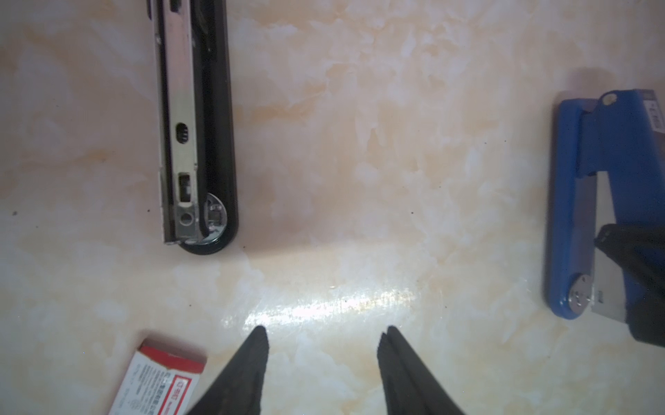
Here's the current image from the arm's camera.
(1) Say the depth of the spot at (238, 154). Measure in centimeters.
Solution: Approximately 14.0 centimeters.
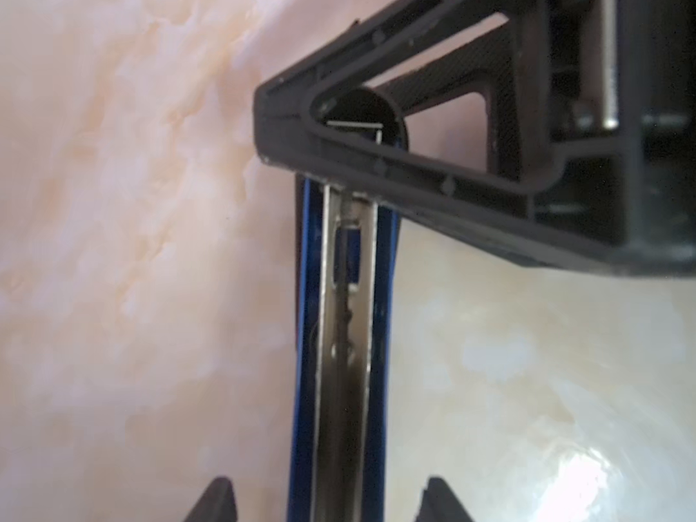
(2) Say the depth of the spot at (379, 410). Measure in centimeters.
Solution: Approximately 11.7 centimeters.
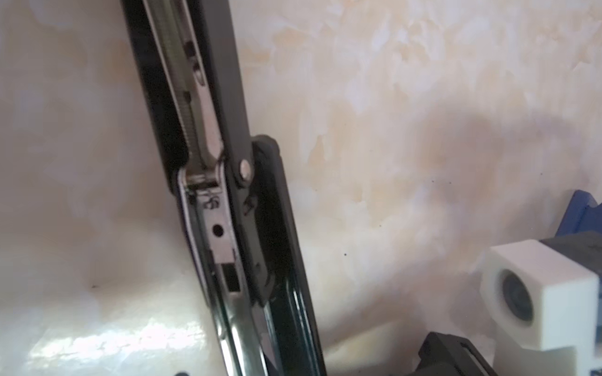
(3) Say the depth of the spot at (577, 372). Measure in centimeters.
Solution: Approximately 11.6 centimeters.
